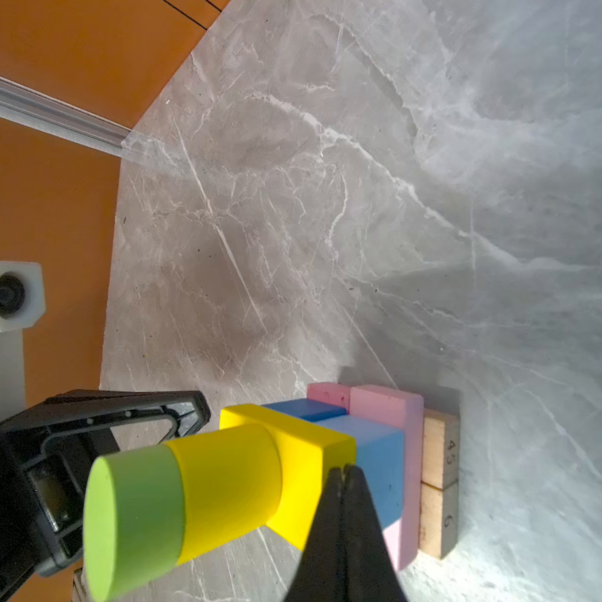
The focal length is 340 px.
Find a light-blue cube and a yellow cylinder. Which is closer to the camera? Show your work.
Light-blue cube: pixel (377, 437), depth ≈ 11.9 cm
Yellow cylinder: pixel (230, 469), depth ≈ 9.7 cm
Depths: 9.7 < 11.9
Closer: yellow cylinder
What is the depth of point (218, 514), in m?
0.091
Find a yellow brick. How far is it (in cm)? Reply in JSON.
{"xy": [313, 448], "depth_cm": 9.9}
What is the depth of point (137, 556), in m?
0.078
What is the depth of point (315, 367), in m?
0.211
